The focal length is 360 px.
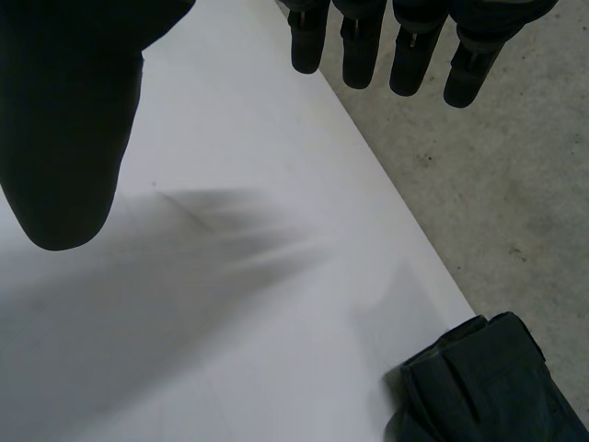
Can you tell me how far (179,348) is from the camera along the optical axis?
0.177 meters

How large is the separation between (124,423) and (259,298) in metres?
0.108

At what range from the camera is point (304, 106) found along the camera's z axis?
51.3 centimetres

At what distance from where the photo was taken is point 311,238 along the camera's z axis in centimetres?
32.8

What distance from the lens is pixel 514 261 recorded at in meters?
0.577

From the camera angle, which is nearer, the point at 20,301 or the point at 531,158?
the point at 20,301

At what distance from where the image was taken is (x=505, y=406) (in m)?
0.280

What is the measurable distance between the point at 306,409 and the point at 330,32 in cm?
68.5

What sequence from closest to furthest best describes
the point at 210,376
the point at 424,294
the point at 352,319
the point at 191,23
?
the point at 210,376
the point at 352,319
the point at 191,23
the point at 424,294

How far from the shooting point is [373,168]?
0.621 metres

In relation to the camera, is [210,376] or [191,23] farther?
[191,23]

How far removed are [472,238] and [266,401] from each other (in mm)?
522

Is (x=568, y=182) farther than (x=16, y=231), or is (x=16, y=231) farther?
(x=568, y=182)

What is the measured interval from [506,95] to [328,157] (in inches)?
12.68

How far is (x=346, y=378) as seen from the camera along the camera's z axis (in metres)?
0.259

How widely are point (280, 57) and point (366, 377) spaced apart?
472 millimetres

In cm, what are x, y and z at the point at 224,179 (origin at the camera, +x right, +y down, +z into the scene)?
(-5.2, -3.0, 27.9)

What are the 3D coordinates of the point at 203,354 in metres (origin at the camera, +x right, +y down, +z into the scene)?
(-0.045, 0.070, 0.185)

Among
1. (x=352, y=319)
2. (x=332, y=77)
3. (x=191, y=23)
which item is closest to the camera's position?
(x=352, y=319)

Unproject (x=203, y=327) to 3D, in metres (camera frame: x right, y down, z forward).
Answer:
(-0.047, 0.059, 0.194)

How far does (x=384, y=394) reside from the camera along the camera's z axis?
0.282 m

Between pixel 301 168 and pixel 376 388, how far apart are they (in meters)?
0.224

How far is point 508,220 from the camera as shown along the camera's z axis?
577 millimetres
